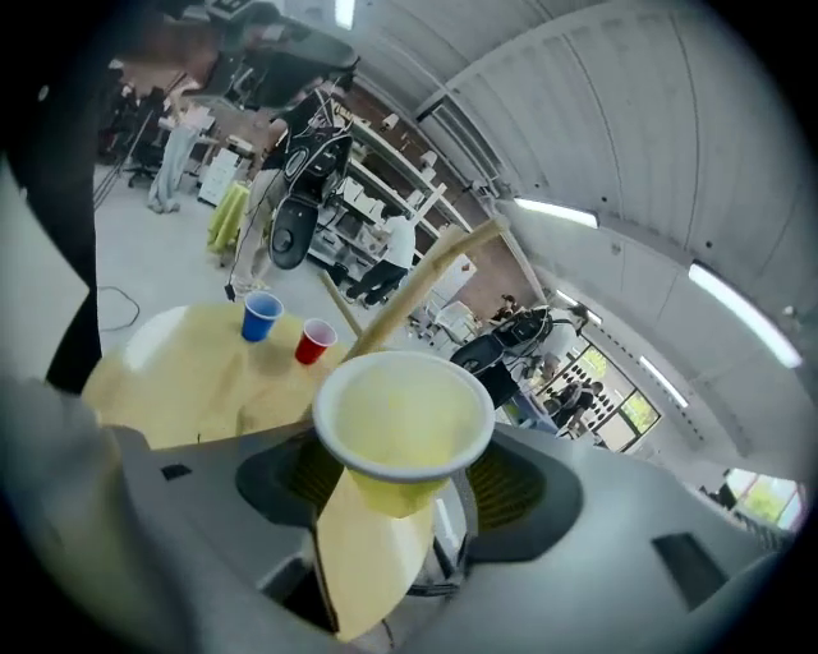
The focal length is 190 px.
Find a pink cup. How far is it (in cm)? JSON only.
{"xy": [313, 341], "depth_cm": 34.6}
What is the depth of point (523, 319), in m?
1.349
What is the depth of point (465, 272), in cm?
353.4
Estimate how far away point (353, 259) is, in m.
2.759
